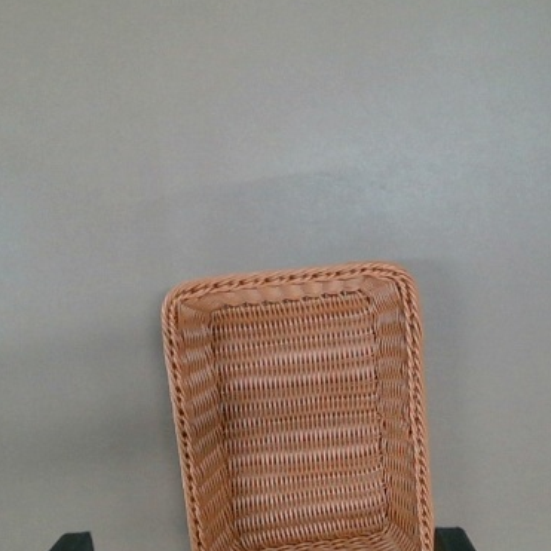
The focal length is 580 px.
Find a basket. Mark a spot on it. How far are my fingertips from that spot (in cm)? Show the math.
Where the fingertips would meet: at (265, 539), depth ~ 16.4 cm
Basket: at (294, 366), depth ~ 59.9 cm
Ahead = object depth - fingertip depth = 59.9 - 16.4 = 43.5 cm
Right of the fingertips ~ 0.2 cm
Down from the fingertips ~ -2.3 cm
Distance = sqrt(ahead**2 + right**2 + down**2) = sqrt(43.5**2 + 0.2**2 + (-2.3)**2) = 43.6 cm
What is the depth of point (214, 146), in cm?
56.7
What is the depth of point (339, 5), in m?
0.545
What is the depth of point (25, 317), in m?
0.594
